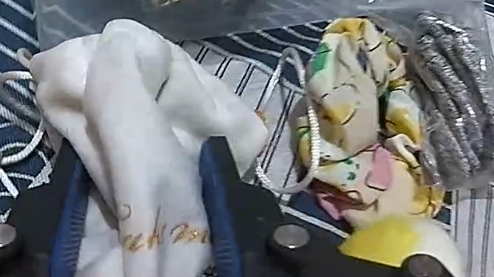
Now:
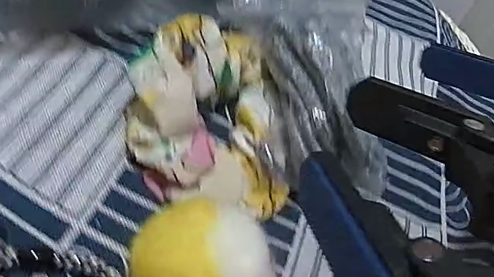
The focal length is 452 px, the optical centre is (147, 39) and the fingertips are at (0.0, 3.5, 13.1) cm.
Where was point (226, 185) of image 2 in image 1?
[399, 198]
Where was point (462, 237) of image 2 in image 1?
out of view
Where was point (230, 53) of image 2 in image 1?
[380, 55]
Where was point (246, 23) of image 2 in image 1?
[385, 20]
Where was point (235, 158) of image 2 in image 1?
[405, 169]
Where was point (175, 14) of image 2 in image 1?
[316, 15]
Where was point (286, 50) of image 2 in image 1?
[435, 48]
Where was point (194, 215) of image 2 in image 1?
[389, 236]
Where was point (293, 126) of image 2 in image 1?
[444, 126]
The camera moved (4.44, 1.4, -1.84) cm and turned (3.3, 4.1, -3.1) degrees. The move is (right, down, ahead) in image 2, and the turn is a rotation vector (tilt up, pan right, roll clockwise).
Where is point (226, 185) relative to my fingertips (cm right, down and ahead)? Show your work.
In image 1: (399, 198)
Lens distortion: too large to triangulate
Depth ≈ 14.9 cm
Right of the camera ≈ 2.7 cm
Down from the camera ≈ 5.1 cm
From the fingertips = (right, down, depth) − fingertips = (2.7, 5.1, 14.9) − (0.0, 3.5, 13.1) = (2.7, 1.6, 1.8) cm
Between the fingers? no
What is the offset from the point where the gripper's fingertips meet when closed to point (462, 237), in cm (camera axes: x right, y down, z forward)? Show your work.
In image 1: out of view, so can't triangulate
Depth ≈ 15.7 cm
Right of the camera ≈ 14.6 cm
Down from the camera ≈ 9.3 cm
From the fingertips = (right, down, depth) − fingertips = (14.6, 9.3, 15.7) − (0.0, 3.5, 13.1) = (14.6, 5.8, 2.6) cm
Between the fingers? no
